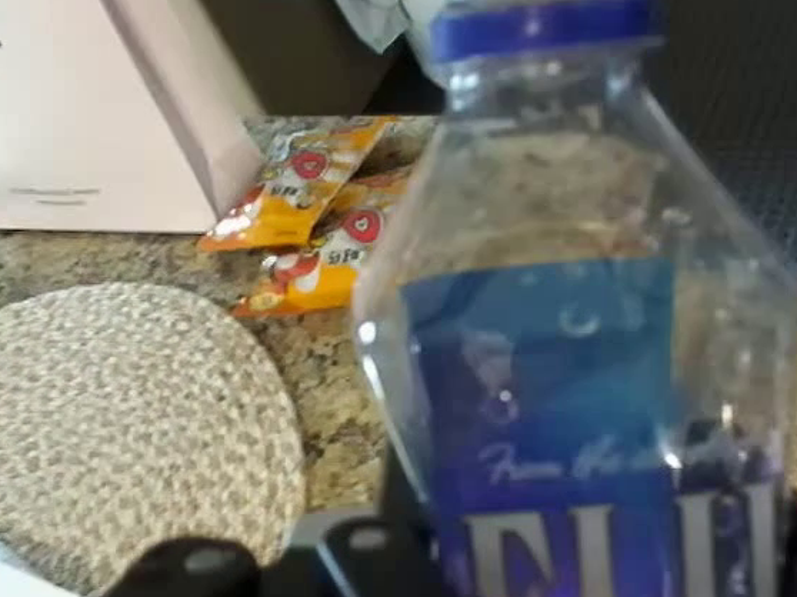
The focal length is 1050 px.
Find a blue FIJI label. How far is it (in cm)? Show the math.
Location: (597, 504)
Edge pixels: (433, 509), (748, 470)
Size in the image = sqrt((748 - 433)^2 + (509 - 470)^2) = 317 px
Physical size: about 4.0 cm
Distance = focal length * physical size / size in the image = 1050 * 4.0 / 317 = 13.2 cm
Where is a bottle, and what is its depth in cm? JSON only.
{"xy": [579, 300], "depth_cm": 12.7}
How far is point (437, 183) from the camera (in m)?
0.136
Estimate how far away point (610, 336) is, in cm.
12.7
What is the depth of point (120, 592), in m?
0.114
